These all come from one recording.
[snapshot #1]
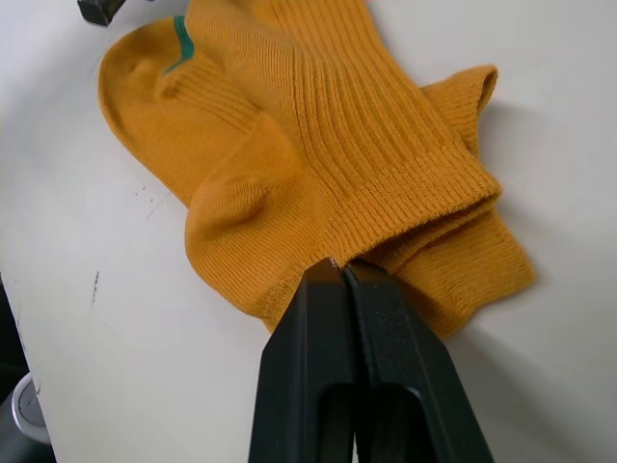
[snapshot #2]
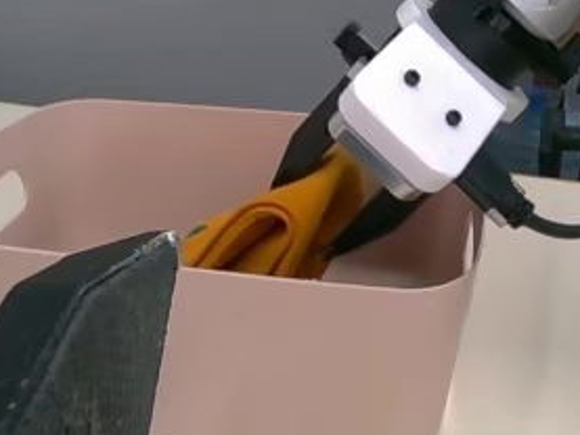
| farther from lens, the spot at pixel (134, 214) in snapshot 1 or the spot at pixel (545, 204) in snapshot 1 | spot at pixel (134, 214) in snapshot 1 |
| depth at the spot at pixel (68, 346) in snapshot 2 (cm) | 7.2 |
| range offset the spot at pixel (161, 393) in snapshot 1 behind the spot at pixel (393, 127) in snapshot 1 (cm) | 2.6 |
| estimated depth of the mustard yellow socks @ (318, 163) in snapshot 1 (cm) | 11.0 |
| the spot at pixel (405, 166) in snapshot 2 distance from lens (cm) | 26.8 |
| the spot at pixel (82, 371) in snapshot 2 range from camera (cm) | 7.5 |
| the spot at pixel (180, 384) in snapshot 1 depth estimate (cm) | 12.5 |
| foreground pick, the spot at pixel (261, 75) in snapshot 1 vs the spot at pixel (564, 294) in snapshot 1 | spot at pixel (564, 294) in snapshot 1 |
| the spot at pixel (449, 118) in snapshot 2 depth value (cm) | 27.5 |
